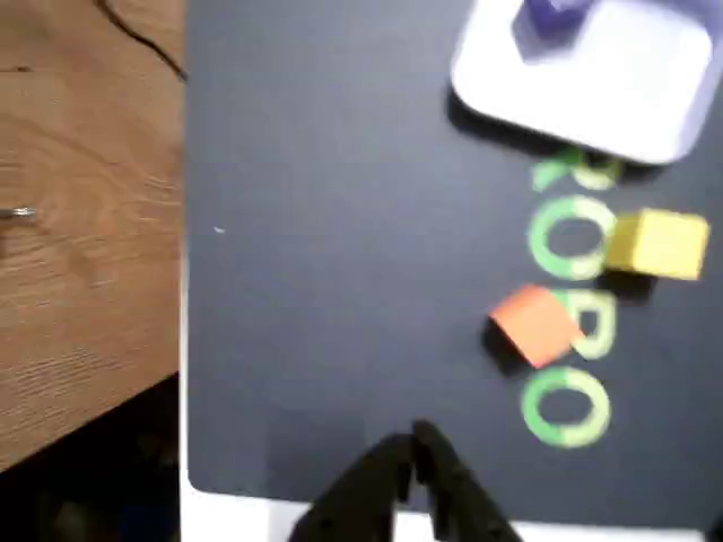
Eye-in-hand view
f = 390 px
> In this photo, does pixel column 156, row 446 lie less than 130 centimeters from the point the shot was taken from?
Yes.
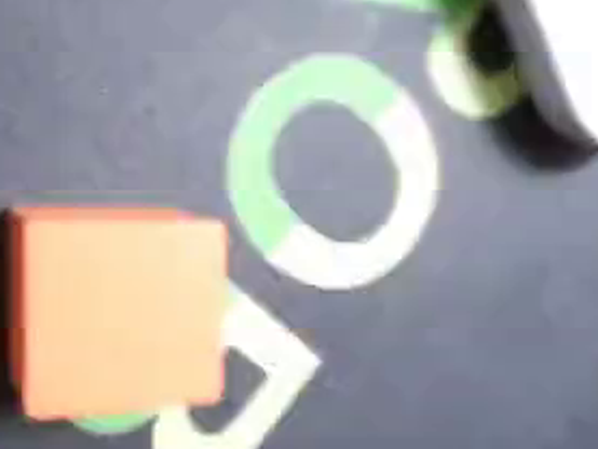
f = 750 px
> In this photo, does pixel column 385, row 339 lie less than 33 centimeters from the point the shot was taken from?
Yes.
